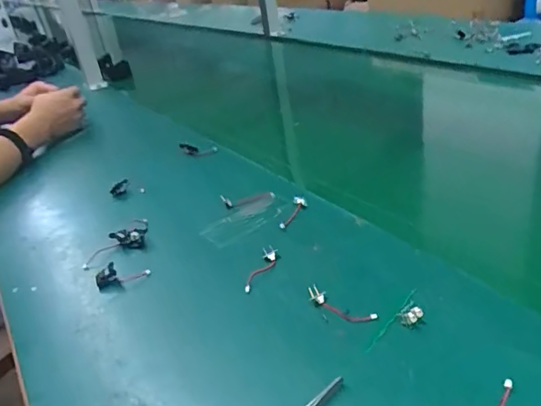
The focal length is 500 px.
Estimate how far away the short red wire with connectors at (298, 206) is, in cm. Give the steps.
Opposite edges: (302, 197), (284, 229)
Physical size ≈ 4.1 cm
Size in the image = sqrt((302 - 284)^2 + (229 - 197)^2) = 37 px
Depth = focal length * physical size / size in the image = 500 * 4.1 / 37 = 55.4 cm
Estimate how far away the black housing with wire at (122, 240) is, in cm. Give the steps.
Opposite edges: (82, 265), (147, 230)
Physical size ≈ 8.1 cm
Size in the image = sqrt((147 - 82)^2 + (265 - 230)^2) = 74 px
Depth = focal length * physical size / size in the image = 500 * 8.1 / 74 = 54.7 cm
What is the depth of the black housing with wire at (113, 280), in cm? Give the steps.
Opposite edges: (95, 281), (151, 270)
Physical size ≈ 5.7 cm
Size in the image = sqrt((151 - 95)^2 + (281 - 270)^2) = 57 px
Depth = focal length * physical size / size in the image = 500 * 5.7 / 57 = 50.0 cm
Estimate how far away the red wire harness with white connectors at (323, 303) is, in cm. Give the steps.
Opposite edges: (307, 287), (376, 320)
Physical size ≈ 6.3 cm
Size in the image = sqrt((376 - 307)^2 + (320 - 287)^2) = 76 px
Depth = focal length * physical size / size in the image = 500 * 6.3 / 76 = 41.4 cm
